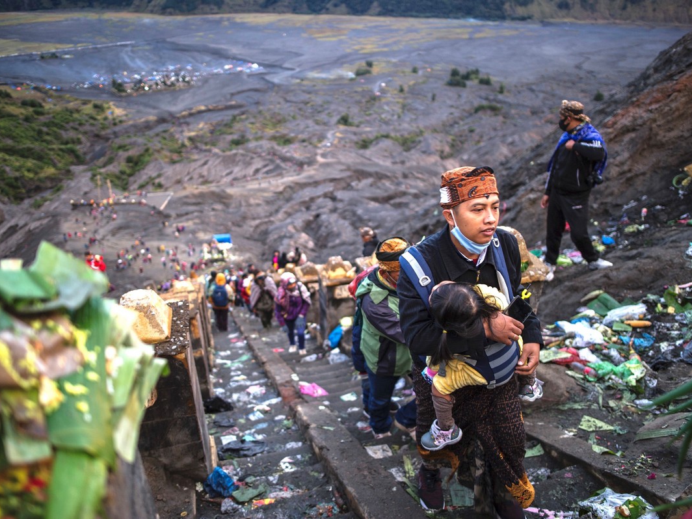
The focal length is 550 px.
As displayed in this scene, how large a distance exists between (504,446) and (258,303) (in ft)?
26.4

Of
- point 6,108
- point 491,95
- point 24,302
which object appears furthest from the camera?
point 491,95

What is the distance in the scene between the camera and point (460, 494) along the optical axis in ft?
10.7

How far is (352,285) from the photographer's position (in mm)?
4641

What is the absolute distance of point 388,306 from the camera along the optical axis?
3920 millimetres

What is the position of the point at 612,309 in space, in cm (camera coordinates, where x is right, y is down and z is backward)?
(271, 51, -561)

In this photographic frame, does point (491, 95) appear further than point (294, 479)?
Yes

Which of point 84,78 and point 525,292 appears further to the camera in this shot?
point 84,78

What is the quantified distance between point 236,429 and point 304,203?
3319cm

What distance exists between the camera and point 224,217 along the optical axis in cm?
3669

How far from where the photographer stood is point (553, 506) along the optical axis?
3.10m

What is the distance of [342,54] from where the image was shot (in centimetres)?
6993

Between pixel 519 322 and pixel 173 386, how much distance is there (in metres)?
2.10

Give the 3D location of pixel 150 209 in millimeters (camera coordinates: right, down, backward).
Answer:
(-12987, -3350, -36470)

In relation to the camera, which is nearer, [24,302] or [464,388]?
[24,302]

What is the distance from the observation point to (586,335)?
501 centimetres

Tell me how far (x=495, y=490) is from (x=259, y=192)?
37909 millimetres

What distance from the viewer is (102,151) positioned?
41.8 m

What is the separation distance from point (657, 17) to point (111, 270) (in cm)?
4319

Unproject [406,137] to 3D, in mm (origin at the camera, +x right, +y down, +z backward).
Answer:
(5537, -11115, -50197)

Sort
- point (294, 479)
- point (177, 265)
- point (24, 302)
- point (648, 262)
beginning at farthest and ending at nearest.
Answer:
point (177, 265)
point (648, 262)
point (294, 479)
point (24, 302)

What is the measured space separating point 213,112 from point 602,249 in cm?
5161

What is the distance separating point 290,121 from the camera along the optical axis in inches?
2064
